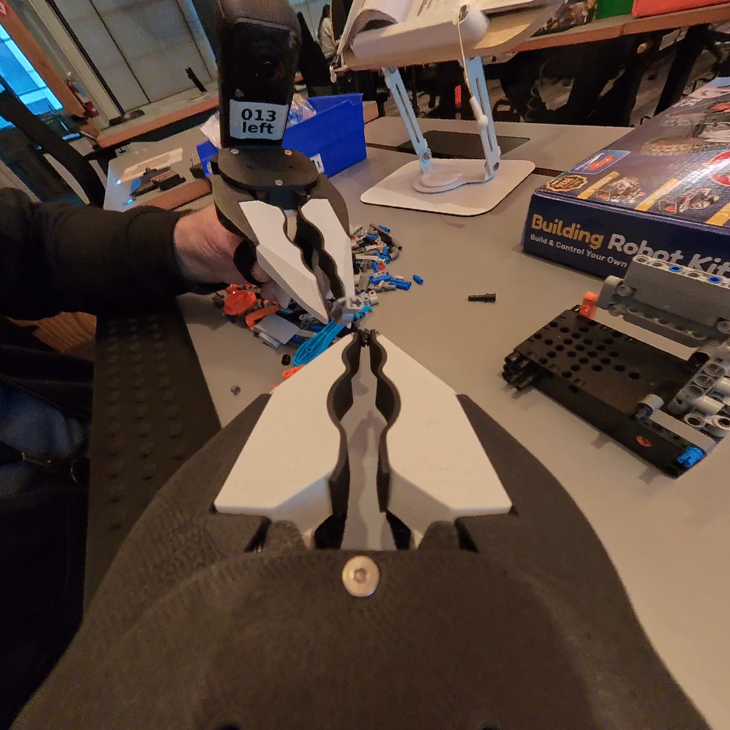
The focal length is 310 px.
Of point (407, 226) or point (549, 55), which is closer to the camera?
point (407, 226)

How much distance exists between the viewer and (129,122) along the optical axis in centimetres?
179.3

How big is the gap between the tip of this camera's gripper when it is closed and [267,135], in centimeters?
19.2

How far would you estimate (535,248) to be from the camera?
0.302 m

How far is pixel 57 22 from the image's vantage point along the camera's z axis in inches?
164.50

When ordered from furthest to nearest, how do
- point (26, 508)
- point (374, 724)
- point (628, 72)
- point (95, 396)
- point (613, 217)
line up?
point (628, 72)
point (95, 396)
point (613, 217)
point (26, 508)
point (374, 724)

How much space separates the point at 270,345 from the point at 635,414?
11.21 inches

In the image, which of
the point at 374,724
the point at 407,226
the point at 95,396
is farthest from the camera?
the point at 407,226

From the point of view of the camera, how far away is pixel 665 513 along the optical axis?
15.5cm

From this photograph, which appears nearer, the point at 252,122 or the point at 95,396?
the point at 252,122

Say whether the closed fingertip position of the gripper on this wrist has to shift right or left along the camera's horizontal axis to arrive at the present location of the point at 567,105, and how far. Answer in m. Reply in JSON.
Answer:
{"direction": "right", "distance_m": 1.246}

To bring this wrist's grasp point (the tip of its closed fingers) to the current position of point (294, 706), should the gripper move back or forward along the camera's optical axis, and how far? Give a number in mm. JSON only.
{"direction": "back", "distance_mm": 115}

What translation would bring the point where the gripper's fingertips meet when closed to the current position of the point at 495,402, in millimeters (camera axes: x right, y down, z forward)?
(92, 41, 64)

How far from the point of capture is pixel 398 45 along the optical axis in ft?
1.121

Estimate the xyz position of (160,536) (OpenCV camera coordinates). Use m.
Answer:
(-0.039, 0.033, 0.058)

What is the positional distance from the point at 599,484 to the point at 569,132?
1.905 feet

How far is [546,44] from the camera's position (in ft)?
4.303

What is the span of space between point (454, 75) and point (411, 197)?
2.316 metres

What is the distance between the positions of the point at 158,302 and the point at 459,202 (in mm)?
423

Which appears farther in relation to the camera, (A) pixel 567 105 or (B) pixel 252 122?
(A) pixel 567 105

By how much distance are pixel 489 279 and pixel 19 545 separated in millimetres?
410

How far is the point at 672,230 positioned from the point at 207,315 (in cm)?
44.2

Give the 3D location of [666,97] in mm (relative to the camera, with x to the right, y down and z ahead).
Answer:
(1341, -1189, 1361)

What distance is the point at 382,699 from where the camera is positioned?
38 millimetres

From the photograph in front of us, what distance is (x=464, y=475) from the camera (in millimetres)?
70

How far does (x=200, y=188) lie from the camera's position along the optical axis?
0.734 meters

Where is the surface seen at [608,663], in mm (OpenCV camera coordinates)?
(33, 40, 41)
